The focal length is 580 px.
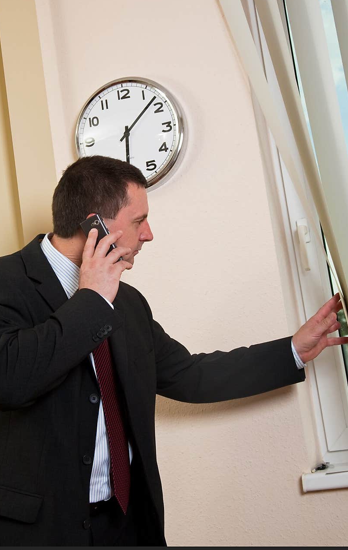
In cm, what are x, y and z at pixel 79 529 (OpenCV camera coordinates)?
(-22, 59, 135)

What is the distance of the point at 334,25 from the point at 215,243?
883 mm

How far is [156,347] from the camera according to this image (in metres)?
1.82

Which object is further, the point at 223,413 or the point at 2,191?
the point at 2,191

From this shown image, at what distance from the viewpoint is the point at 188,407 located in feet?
6.32

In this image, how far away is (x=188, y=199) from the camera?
201 cm

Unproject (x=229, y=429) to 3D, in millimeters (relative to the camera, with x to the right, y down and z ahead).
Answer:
(178, 499, 1859)

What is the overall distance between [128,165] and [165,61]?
24.8 inches

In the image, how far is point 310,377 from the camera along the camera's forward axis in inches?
74.8

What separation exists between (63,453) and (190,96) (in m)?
1.30

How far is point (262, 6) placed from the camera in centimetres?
140

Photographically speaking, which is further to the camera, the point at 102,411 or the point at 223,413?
the point at 223,413

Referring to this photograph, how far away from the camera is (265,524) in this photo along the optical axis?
1777 millimetres

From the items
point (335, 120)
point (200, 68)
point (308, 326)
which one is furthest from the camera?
point (200, 68)

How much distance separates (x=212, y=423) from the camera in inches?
74.2

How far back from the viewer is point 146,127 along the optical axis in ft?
6.80

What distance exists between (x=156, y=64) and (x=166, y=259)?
727mm

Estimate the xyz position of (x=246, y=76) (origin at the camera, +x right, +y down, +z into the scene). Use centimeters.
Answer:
(25, -69, 200)

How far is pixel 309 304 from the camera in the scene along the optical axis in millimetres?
1944

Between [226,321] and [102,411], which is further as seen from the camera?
[226,321]

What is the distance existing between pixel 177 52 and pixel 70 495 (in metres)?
1.54

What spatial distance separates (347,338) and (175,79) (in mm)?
1090

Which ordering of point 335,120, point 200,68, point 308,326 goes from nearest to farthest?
1. point 335,120
2. point 308,326
3. point 200,68
